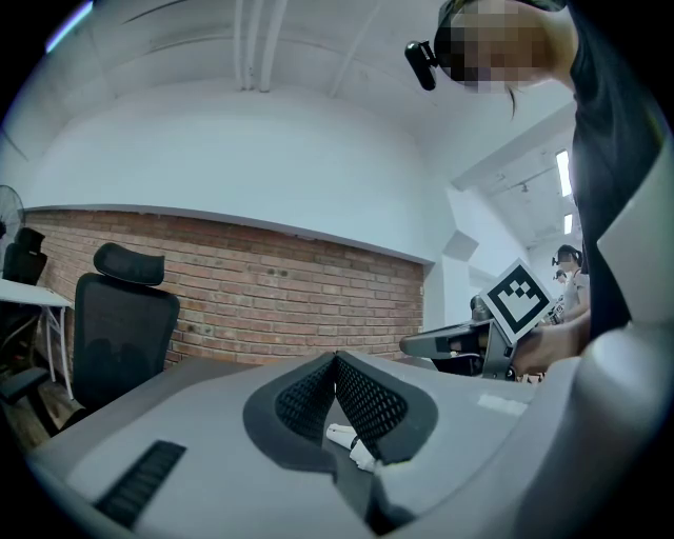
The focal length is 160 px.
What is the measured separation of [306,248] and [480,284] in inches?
83.35

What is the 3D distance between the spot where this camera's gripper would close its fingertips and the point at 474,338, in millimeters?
148

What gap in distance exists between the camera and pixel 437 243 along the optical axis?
112.7 centimetres

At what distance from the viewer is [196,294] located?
0.678 meters

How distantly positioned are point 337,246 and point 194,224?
2.915ft

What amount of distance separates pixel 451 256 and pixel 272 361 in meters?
1.459

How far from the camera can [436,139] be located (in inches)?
48.94

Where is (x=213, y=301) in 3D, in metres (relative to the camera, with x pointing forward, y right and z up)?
(0.706, -0.645, -0.162)

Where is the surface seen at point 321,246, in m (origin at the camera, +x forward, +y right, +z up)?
(0.977, -0.093, 0.148)

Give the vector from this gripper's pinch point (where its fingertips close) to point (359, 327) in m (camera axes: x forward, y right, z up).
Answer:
(0.851, 0.136, -0.306)

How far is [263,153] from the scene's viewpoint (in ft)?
2.672

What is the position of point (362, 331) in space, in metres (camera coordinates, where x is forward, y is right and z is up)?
(0.963, 0.165, -0.382)

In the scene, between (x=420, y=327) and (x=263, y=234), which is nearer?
(x=263, y=234)

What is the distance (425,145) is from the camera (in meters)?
1.389

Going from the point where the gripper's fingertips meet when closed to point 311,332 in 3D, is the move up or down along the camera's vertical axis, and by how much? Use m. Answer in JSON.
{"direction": "down", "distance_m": 0.292}

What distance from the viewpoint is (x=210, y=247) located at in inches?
29.39

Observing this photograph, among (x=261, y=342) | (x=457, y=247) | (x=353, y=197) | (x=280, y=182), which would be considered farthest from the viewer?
(x=457, y=247)

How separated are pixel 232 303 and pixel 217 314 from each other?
98 millimetres

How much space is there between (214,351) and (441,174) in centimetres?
219.4

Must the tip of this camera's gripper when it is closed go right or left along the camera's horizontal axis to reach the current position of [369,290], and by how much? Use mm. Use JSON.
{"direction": "right", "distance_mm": 206}

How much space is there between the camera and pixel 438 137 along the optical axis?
1.214 meters

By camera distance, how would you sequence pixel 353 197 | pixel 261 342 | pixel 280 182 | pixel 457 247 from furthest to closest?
pixel 457 247
pixel 353 197
pixel 280 182
pixel 261 342

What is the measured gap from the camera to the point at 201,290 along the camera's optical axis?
69.4cm

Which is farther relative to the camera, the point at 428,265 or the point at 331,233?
the point at 428,265

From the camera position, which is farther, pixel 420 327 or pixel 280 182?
pixel 420 327

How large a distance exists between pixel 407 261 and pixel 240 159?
53.53 inches

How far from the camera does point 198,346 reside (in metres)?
0.628
